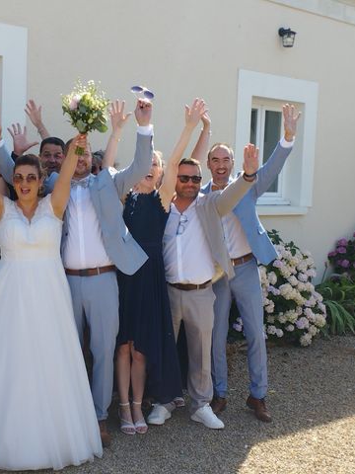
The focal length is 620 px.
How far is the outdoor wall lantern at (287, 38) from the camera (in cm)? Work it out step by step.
Edges: (287, 27), (287, 47)
True size ≈ 24.0 cm
Size in pixels = 47 - 27 = 20 px
Distance from the camera = focal length * true size / size in pixels = 620 * 24.0 / 20 = 744.0 cm
